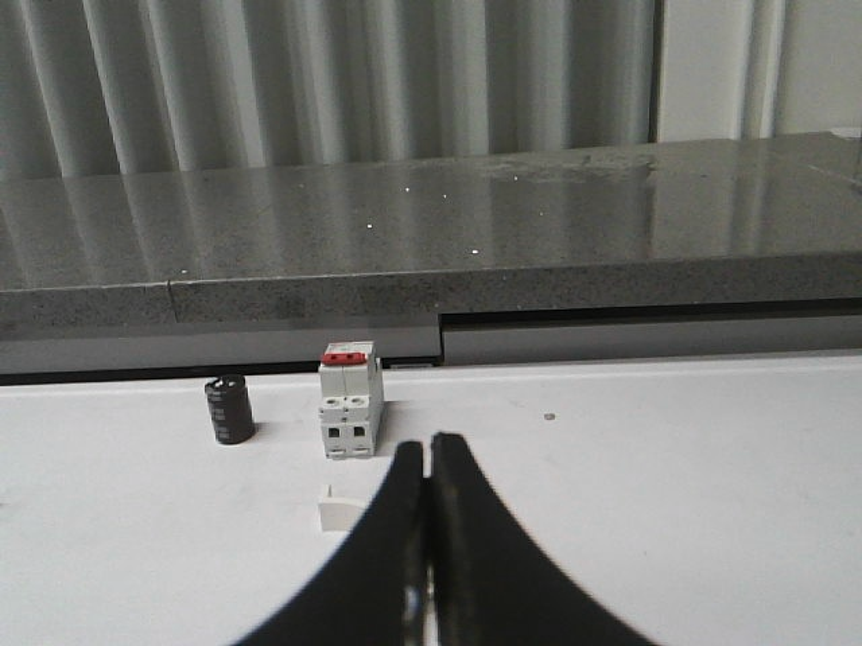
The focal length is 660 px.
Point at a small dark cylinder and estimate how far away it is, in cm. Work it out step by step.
Pixel: (225, 390)
Edge pixels: (222, 376), (237, 443)
Size in the image = √((237 − 222)² + (443 − 376)²) = 69 px
Actual size ≈ 5.2 cm
Distance = focal length × actual size / size in the image = 660 × 5.2 / 69 = 49.7 cm
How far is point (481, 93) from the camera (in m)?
1.04
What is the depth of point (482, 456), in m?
0.47
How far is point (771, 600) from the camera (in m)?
0.34
